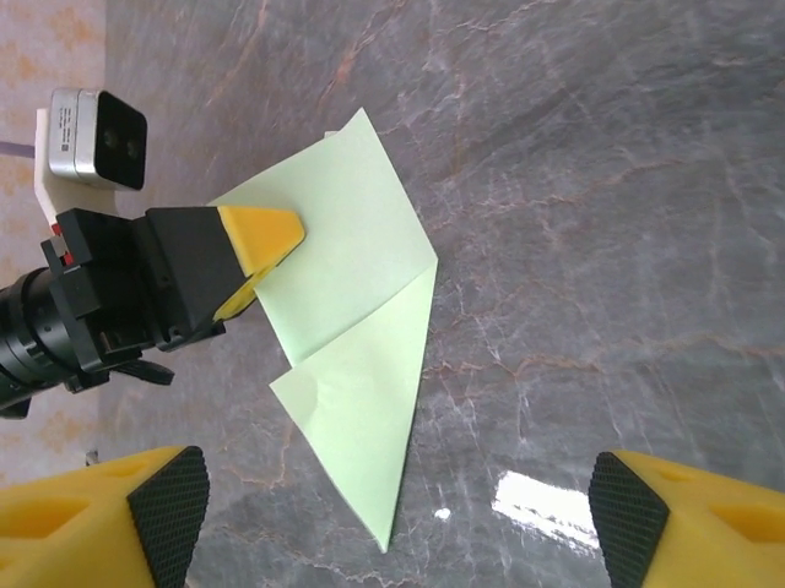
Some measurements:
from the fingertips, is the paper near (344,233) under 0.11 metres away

no

